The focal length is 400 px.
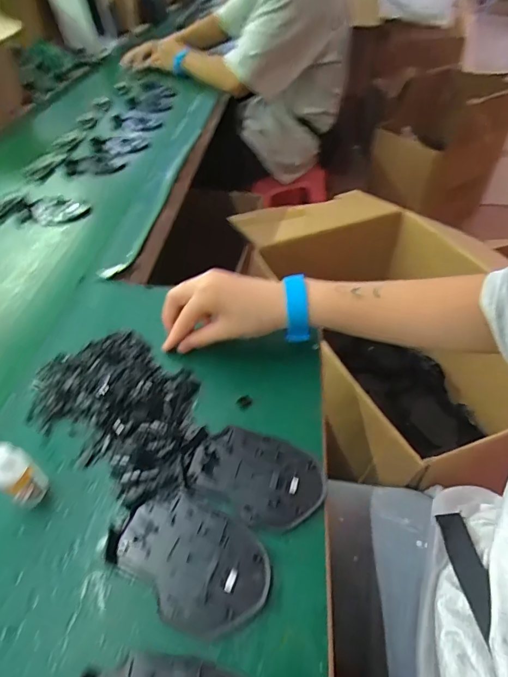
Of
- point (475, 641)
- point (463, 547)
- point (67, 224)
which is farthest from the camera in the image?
point (67, 224)

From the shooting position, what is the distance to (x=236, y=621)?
0.260 metres

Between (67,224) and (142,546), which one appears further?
(67,224)

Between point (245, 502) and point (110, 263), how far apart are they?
365 millimetres

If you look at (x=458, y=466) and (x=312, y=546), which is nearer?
(x=312, y=546)

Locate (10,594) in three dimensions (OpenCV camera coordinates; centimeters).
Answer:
(-16.9, 17.8, 27.7)

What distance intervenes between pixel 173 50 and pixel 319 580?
136.3 centimetres

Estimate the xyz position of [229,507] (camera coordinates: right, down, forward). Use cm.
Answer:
(-1.9, 13.2, 31.2)

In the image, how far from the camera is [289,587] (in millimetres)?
272

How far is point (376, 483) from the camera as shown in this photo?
549mm

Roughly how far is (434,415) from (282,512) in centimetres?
66.2

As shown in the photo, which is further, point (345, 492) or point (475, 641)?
point (345, 492)

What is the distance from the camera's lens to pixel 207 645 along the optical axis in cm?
25.3

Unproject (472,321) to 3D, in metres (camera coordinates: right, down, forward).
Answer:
(0.210, -0.016, 0.384)

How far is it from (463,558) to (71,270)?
0.544 meters

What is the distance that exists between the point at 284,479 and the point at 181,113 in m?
1.081

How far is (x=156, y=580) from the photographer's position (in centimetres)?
27.7

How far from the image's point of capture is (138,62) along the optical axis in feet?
3.856

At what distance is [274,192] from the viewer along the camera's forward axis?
142.6 centimetres

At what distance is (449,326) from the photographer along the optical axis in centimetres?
38.9

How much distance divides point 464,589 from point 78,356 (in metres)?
0.401

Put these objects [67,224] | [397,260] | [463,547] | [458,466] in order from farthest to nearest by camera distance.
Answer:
[397,260] > [67,224] > [458,466] > [463,547]

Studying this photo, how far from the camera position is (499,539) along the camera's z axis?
294 mm
